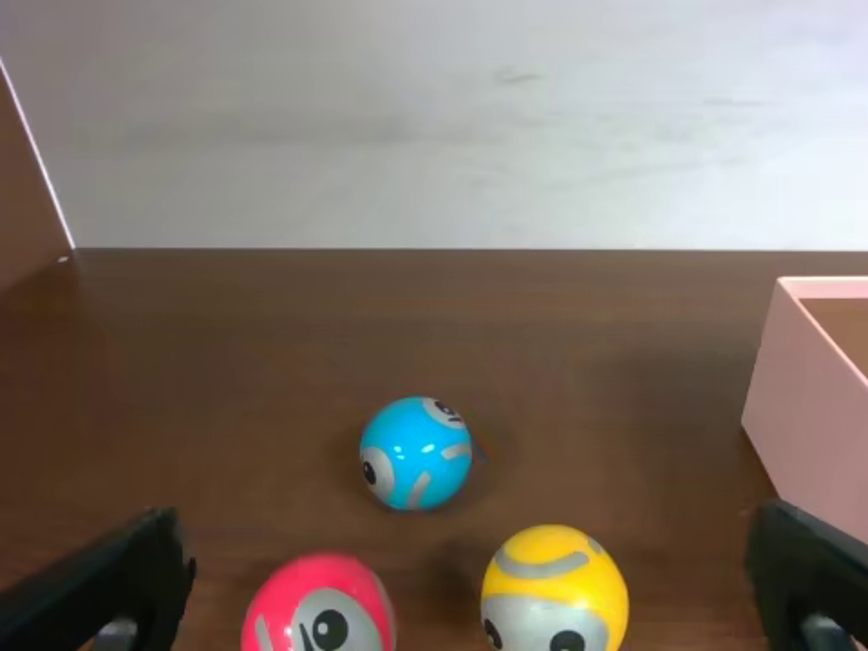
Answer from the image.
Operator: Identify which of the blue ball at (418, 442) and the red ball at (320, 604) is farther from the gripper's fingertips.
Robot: blue ball
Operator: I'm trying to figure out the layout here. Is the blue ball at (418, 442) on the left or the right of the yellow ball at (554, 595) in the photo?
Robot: left
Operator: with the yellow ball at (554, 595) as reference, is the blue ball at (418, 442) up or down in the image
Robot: up
